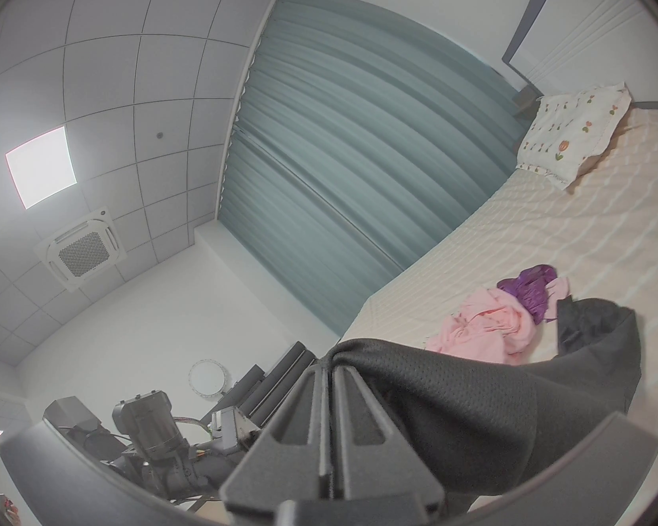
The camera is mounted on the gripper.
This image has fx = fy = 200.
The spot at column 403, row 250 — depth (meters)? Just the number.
1.82
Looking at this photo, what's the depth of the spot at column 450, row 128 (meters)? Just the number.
1.16
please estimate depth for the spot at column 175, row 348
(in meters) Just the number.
2.19
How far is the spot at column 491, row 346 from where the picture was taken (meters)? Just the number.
0.29
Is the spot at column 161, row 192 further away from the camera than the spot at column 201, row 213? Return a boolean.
false
